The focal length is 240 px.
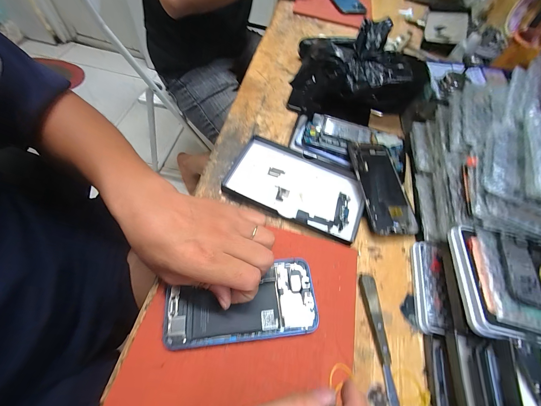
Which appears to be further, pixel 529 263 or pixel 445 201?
pixel 445 201

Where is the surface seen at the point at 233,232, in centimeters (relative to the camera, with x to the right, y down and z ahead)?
(-3.4, 2.6, 21.7)

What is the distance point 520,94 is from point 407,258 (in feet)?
0.695

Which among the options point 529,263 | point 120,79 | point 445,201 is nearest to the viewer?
point 529,263

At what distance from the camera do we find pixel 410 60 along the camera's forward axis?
35.3cm

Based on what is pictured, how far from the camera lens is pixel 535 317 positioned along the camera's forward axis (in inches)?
7.64

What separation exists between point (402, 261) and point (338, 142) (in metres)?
0.185

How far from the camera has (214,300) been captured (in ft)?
0.777

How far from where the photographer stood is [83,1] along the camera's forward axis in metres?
0.535

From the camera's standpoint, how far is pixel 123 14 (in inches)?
44.46

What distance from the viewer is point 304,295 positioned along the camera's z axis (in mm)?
249

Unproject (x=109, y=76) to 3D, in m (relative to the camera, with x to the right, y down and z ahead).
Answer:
(-0.954, -0.750, 1.423)

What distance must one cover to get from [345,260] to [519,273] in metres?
0.148

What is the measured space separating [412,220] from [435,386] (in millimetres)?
175

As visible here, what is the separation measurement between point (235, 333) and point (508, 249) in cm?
26.4

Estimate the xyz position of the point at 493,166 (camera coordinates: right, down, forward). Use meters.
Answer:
(0.206, -0.033, 0.221)

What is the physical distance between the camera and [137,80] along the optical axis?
1427 millimetres

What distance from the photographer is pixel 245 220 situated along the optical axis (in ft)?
0.769

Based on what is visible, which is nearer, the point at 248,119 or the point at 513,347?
the point at 513,347

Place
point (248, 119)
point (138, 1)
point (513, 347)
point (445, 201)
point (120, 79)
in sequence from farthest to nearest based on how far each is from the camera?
point (120, 79) → point (138, 1) → point (248, 119) → point (445, 201) → point (513, 347)

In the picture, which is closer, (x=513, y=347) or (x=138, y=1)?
(x=513, y=347)

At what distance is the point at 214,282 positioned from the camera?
0.650 feet

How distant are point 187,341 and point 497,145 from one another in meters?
0.343
